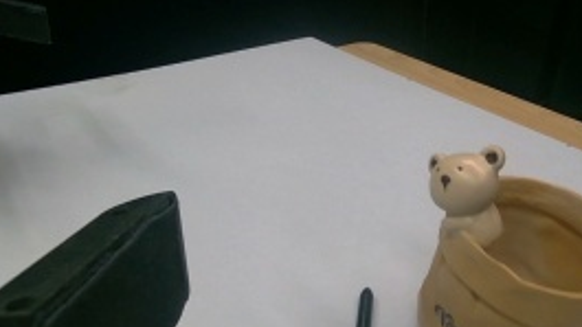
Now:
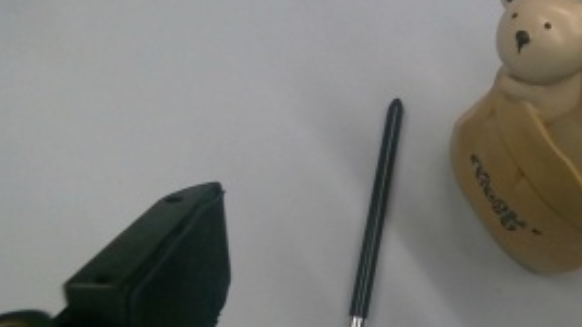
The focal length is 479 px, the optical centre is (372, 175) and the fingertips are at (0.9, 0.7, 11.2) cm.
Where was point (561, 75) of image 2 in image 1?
[480, 204]
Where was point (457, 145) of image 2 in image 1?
[422, 310]
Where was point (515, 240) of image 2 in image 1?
out of view
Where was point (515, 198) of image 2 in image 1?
[476, 326]
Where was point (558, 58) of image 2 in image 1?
[473, 187]
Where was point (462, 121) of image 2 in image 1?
[422, 286]
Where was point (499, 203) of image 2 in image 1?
out of view
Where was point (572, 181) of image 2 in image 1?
[515, 282]
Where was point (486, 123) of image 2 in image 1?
[439, 271]
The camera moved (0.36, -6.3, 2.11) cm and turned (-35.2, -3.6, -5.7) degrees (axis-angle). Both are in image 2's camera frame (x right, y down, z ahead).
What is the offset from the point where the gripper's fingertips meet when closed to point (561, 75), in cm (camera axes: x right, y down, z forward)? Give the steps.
Match in image 1: (480, 204)
Lens distortion: small
Corrected for the turn = (480, 204) rotated by (35.2, 3.6, 5.7) degrees = (547, -107)
Disparity in y = -107 - 75 = -182 px
Pixels from centre = -107 - 175 = -282 px
Depth = (focal length × move down - pixels from centre × move ahead) / disparity = (479 × (-6.3) - (-282) × 2.11) / (-182) = (-3017.7 - (-595.02)) / (-182) = -2422.68 / (-182) = 13.3 cm
Right of the camera = (x - centre x) × depth / focal length = (561 - 372) × 13.3 / 479 = 5.2 cm
Down from the camera = (y - centre y) × depth / focal length = (75 - 175) × 13.3 / 479 = -2.8 cm
Offset = (right, down, depth) - fingertips = (5.2, -2.8, 13.3) - (0.9, 0.7, 11.2) = (4.3, -3.5, 2.1) cm
Between the fingers? no
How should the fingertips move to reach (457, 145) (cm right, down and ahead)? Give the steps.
Match in image 1: (422, 310)
Lens distortion: small
Corrected for the turn = (422, 310) rotated by (35.2, 3.6, 5.7) degrees = (456, 12)
Disparity in y = 12 - 145 = -133 px
Pixels from centre = 12 - 175 = -163 px
Depth = (focal length × move down - pixels from centre × move ahead) / disparity = (479 × (-6.3) - (-163) × 2.11) / (-133) = (-3017.7 - (-343.93)) / (-133) = -2673.77 / (-133) = 20.1 cm
Right of the camera = (x - centre x) × depth / focal length = (457 - 372) × 20.1 / 479 = 3.6 cm
Down from the camera = (y - centre y) × depth / focal length = (145 - 175) × 20.1 / 479 = -1.3 cm
Offset = (right, down, depth) - fingertips = (3.6, -1.3, 20.1) - (0.9, 0.7, 11.2) = (2.7, -2.0, 8.9) cm
Between the fingers? no
